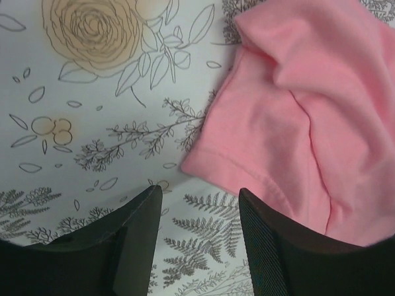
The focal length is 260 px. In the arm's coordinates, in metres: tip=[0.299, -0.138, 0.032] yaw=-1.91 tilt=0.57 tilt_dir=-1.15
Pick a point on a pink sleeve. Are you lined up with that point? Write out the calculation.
Pink sleeve: at (311, 112)
Where the gripper would land: (186, 176)
Gap right in the image ≈ 0.077 m
Gap up in the image ≈ 0.037 m
Image right, in the arm's axes = (cos(yaw), sin(yaw)) = (cos(-1.91), sin(-1.91)) = (-0.333, -0.943)
Image up, in the arm's axes = (-sin(yaw), cos(yaw)) = (0.943, -0.333)
Move = gap right * image right + gap up * image up = 0.077 * (-0.333, -0.943) + 0.037 * (0.943, -0.333) = (0.009, -0.085) m
New position = tip + move = (0.299, -0.138) + (0.009, -0.085) = (0.308, -0.223) m
Length of the move = sqrt(0.009^2 + (-0.085)^2) = 0.085 m
Lined up (within 0.02 m)? 0.085 >= 0.02, so no
